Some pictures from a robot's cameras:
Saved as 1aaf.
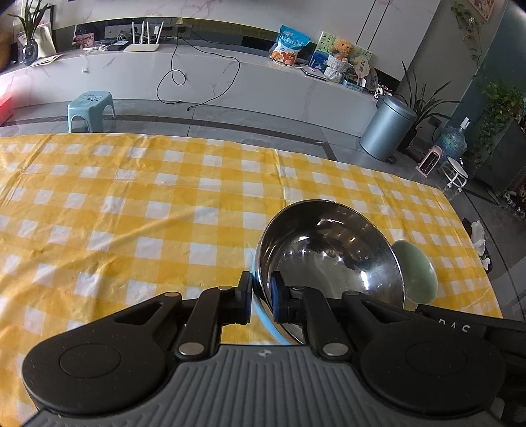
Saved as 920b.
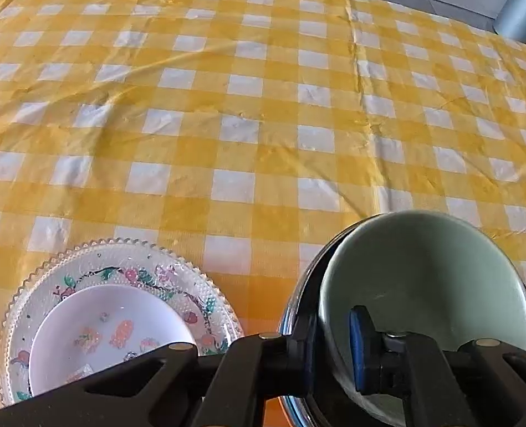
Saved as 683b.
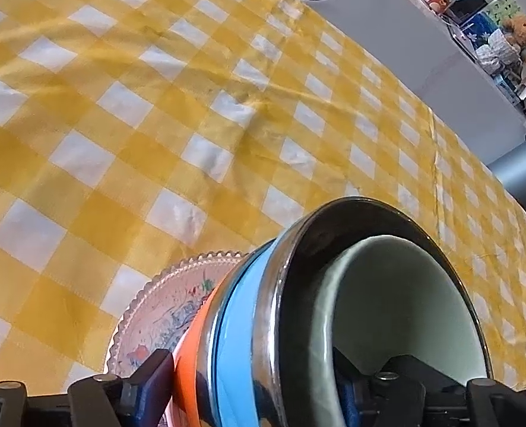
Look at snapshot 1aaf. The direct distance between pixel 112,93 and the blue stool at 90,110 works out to 14.4 inches.
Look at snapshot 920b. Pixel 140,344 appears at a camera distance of 8.1 inches.
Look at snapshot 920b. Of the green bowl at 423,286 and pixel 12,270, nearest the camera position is the green bowl at 423,286.
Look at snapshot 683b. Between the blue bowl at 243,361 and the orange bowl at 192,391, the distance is 0.8 inches.
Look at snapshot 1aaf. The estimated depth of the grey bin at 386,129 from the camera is 49.5 inches.
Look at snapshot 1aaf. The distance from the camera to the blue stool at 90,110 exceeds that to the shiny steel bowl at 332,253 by 22.9 inches.
